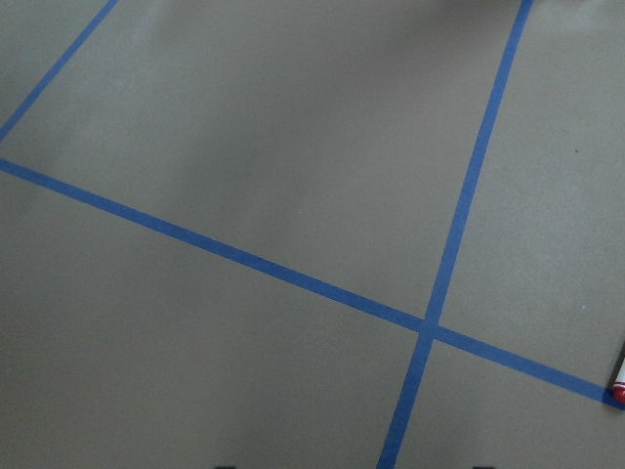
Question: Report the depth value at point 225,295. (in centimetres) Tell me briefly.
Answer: Close to 33 centimetres.

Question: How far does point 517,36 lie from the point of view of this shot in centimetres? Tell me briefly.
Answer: Somewhere near 43 centimetres.

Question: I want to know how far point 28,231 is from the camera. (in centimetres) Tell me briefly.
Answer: Roughly 36 centimetres.

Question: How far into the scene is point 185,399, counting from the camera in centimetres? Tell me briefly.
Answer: Roughly 30 centimetres from the viewpoint.

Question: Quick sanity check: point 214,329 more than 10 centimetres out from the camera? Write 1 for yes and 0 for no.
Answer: 1

